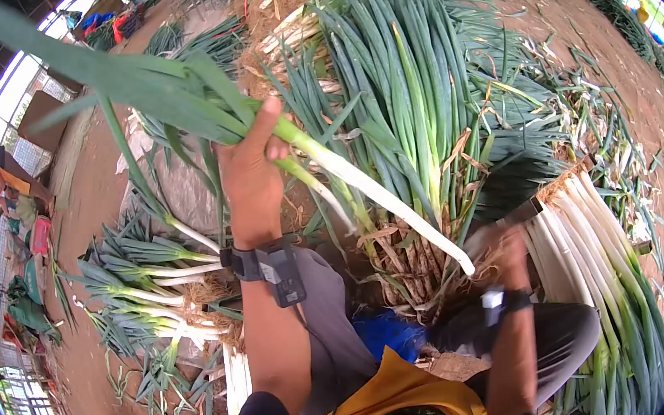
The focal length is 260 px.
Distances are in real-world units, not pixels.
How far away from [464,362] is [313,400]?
58.7 centimetres

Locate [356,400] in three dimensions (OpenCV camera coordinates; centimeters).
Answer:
(4.0, 30.8, 32.5)

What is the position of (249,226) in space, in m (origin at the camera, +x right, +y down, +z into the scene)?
(-0.083, 0.020, 0.250)

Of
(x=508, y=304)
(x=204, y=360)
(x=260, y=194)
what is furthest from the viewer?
(x=204, y=360)

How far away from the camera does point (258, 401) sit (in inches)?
9.04

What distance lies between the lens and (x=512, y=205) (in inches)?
26.84

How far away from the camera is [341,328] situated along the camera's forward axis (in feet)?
1.111

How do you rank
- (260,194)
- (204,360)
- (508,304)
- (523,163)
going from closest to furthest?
(260,194), (508,304), (523,163), (204,360)

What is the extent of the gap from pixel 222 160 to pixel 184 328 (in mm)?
787

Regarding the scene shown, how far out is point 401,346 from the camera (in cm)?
66.1

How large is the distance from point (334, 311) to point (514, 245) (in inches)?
13.45

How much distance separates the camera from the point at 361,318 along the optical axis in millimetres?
715

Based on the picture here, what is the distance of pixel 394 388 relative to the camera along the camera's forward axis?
0.351 meters

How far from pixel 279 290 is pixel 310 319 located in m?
0.111

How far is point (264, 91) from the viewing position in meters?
0.819

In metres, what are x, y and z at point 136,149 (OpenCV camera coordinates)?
(-1.202, -0.346, 1.216)

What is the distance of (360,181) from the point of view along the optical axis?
11.44 inches

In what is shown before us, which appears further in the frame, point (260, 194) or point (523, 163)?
point (523, 163)

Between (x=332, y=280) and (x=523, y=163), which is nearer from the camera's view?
(x=332, y=280)

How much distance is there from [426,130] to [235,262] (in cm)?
52.1

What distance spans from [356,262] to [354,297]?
4.48 inches

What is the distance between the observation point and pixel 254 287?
0.264m

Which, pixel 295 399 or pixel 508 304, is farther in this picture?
pixel 508 304
